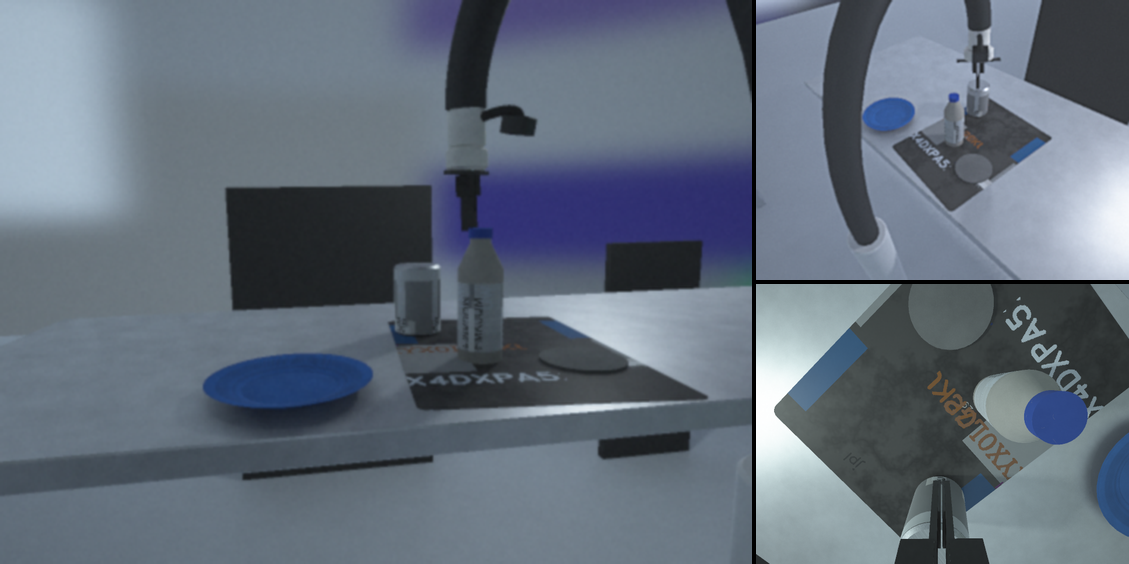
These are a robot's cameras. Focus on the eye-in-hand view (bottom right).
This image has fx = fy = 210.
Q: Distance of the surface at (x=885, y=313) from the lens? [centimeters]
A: 26.7 centimeters
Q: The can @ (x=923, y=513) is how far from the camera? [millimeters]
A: 221 millimeters
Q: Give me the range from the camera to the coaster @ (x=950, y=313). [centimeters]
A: 26.1 centimeters
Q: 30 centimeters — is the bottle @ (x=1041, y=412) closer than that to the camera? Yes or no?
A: yes
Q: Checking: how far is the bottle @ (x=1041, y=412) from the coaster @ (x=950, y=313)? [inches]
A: 7.9 inches
